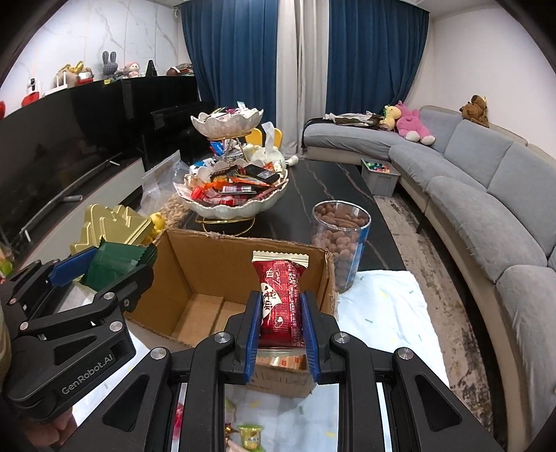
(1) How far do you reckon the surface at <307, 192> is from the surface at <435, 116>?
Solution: 210cm
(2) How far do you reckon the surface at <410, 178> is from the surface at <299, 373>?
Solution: 148cm
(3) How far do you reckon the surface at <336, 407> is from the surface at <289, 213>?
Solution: 49cm
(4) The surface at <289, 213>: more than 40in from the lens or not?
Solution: No
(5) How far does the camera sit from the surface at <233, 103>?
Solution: 209cm
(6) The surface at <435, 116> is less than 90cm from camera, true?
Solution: No
